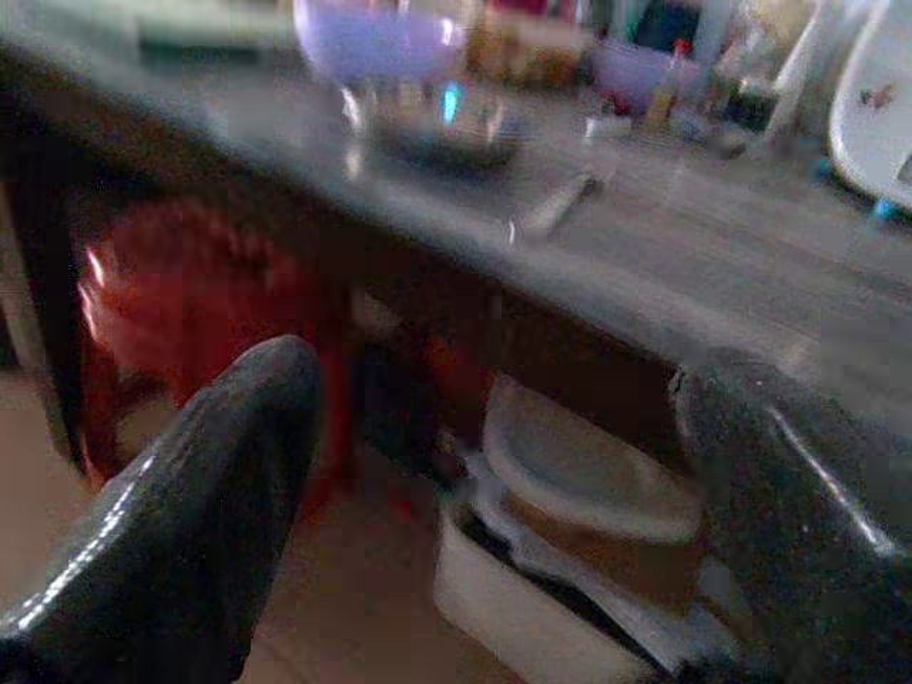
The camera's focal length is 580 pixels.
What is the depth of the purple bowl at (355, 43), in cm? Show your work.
Real size ≈ 12.1 cm
Edges: (298, 36), (458, 57)
Size in the image = √((458 − 298)² + (57 − 36)²) = 161 px
Depth = focal length × real size ÷ size in the image = 580 × 12.1 ÷ 161 = 43.6 cm
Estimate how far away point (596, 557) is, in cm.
67.6
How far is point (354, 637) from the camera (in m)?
0.828
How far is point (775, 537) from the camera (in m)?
0.072
